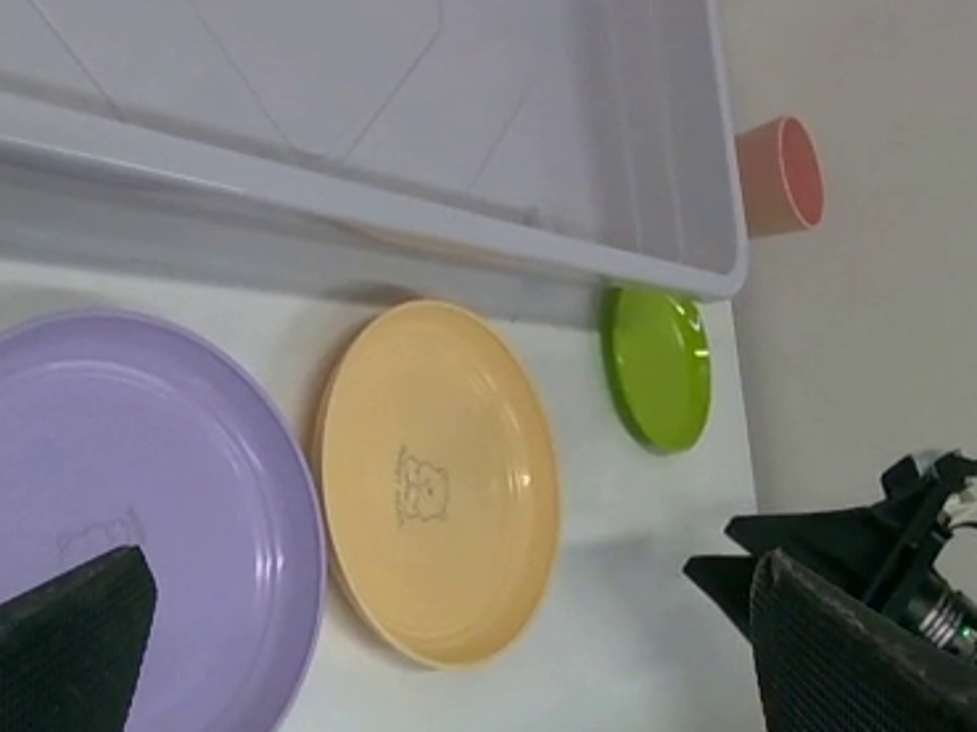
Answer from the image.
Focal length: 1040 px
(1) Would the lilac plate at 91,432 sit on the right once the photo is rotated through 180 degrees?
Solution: yes
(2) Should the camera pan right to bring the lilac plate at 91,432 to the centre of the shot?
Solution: no
